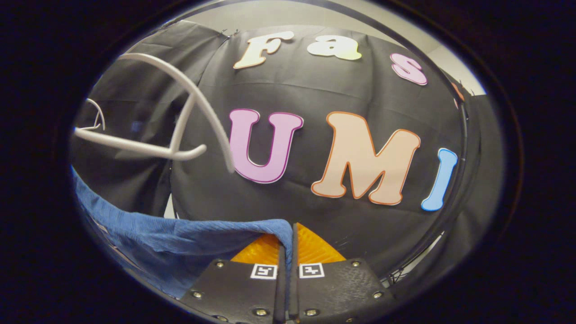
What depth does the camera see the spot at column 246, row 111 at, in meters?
Somewhere near 0.48 meters.
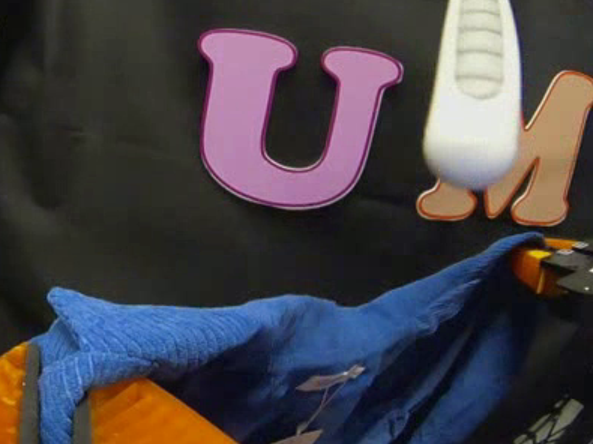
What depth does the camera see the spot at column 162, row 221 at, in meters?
Somewhere near 0.74 meters.
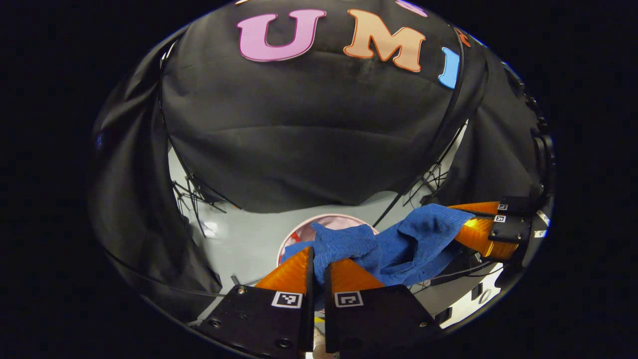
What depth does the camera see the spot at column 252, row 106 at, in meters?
Somewhere near 0.46 meters.
